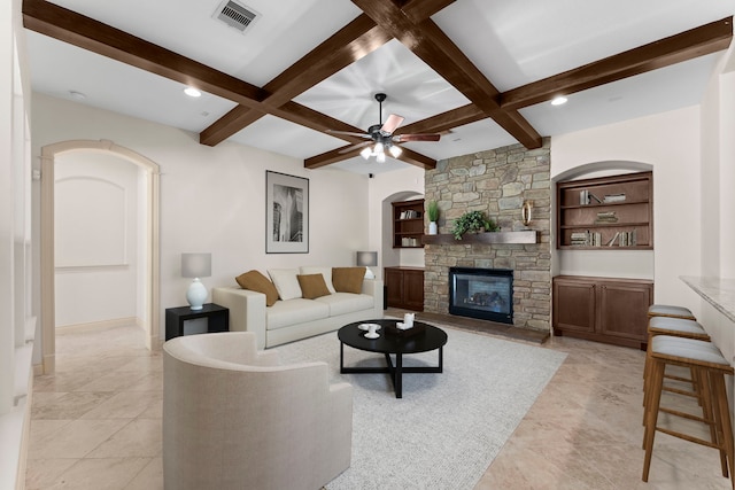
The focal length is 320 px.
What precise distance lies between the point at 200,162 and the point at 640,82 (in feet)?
16.7

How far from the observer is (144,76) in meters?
2.95

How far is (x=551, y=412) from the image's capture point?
98.3 inches

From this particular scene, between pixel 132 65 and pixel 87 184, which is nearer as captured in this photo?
pixel 132 65

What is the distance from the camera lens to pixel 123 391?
9.27ft

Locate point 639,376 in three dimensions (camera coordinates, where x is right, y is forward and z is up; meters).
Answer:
(2.67, 3.16, -1.30)

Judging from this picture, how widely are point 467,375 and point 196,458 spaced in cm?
248

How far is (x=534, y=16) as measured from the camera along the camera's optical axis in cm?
220

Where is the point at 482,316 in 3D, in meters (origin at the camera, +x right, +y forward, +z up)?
(1.90, 5.29, -1.17)

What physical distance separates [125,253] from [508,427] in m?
5.78

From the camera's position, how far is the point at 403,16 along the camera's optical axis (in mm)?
2021

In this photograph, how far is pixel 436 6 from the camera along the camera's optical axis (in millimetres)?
1930

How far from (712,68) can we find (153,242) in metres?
6.03

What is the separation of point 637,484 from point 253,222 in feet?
16.1

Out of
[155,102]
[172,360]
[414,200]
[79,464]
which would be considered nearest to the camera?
[172,360]

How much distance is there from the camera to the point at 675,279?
3.75m

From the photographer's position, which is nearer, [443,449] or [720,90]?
[443,449]

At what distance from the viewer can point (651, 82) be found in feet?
10.0

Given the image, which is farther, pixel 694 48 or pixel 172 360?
pixel 694 48

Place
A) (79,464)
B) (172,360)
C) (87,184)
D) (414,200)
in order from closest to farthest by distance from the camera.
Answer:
(172,360)
(79,464)
(87,184)
(414,200)

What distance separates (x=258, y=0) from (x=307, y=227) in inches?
156

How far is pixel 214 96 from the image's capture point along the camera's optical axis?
3.38 metres

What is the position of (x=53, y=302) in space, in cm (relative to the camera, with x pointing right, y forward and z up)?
(-322, 330, -59)
